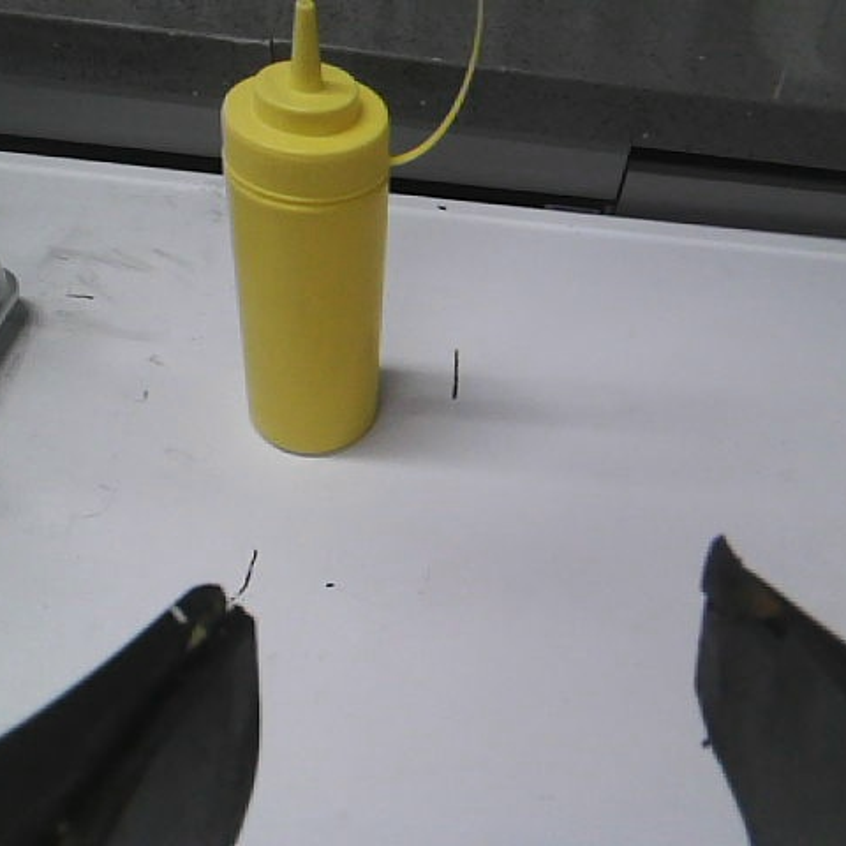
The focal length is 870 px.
Relative to the gripper, the bottle located at (305, 131) is on the left.
For the arm to point straight at the bottle located at (305, 131), its up/down shift in the gripper's own frame is 2.1 in up.
The axial distance from the jaws to the bottle located at (305, 131) is 8.7 in.
